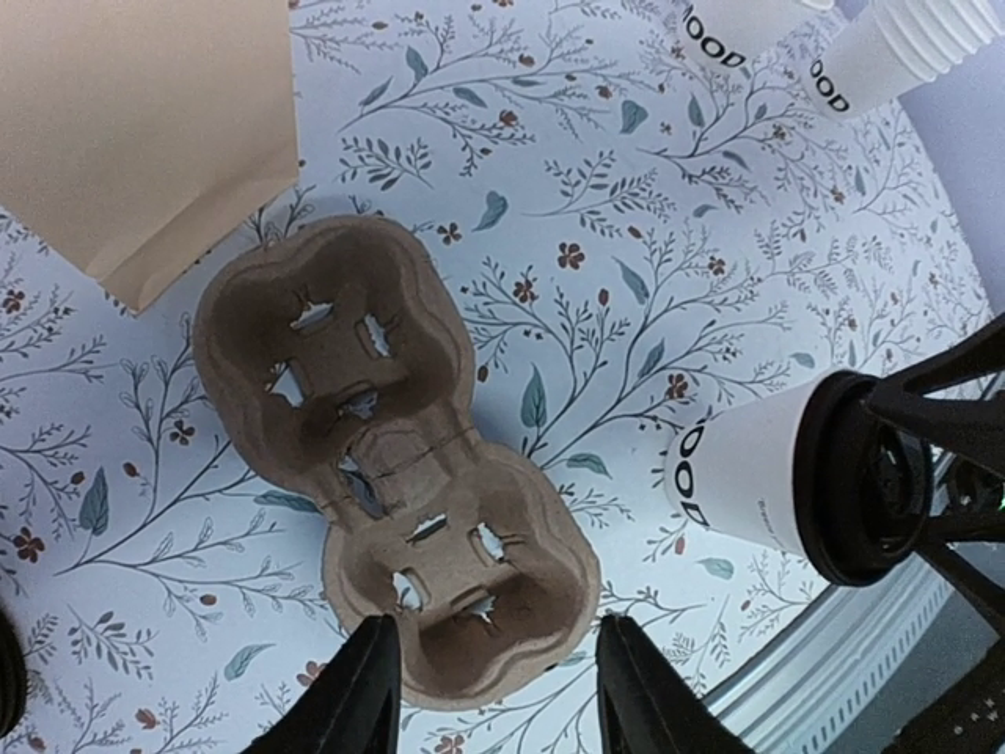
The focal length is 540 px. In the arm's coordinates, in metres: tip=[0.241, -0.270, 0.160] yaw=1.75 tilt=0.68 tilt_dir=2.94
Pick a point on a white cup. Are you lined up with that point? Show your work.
White cup: pixel (724, 32)
Going straight down, the gripper lands at: (404, 536)
Gap right in the picture ≈ 0.205 m
Gap up in the picture ≈ 0.331 m
Picture right, in the arm's axes = (cos(yaw), sin(yaw)) = (cos(1.75), sin(1.75)) = (-0.178, 0.984)
Picture up, in the arm's axes = (-sin(yaw), cos(yaw)) = (-0.984, -0.178)
Move = gap right × picture right + gap up × picture up = 0.205 × (-0.178, 0.984) + 0.331 × (-0.984, -0.178) = (-0.362, 0.143) m
Target = tip + move = (0.241, -0.270) + (-0.362, 0.143) = (-0.121, -0.127) m
Length of the move = √((-0.362)² + 0.143²) = 0.389 m
Lined up (within 0.02 m)? 0.389 ≥ 0.02, so no
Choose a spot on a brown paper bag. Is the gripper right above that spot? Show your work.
Brown paper bag: pixel (148, 126)
Going straight down, the gripper lands at: (404, 536)
Gap right in the picture ≈ -0.103 m
Gap up in the picture ≈ 0.134 m
Picture right, in the arm's axes = (cos(yaw), sin(yaw)) = (cos(1.75), sin(1.75)) = (-0.178, 0.984)
Picture up, in the arm's axes = (-sin(yaw), cos(yaw)) = (-0.984, -0.178)
Move = gap right × picture right + gap up × picture up = -0.103 × (-0.178, 0.984) + 0.134 × (-0.984, -0.178) = (-0.114, -0.125) m
Target = tip + move = (0.241, -0.270) + (-0.114, -0.125) = (0.127, -0.395) m
Length of the move = √((-0.114)² + (-0.125)²) = 0.169 m
Lined up (within 0.02 m)? 0.169 ≥ 0.02, so no
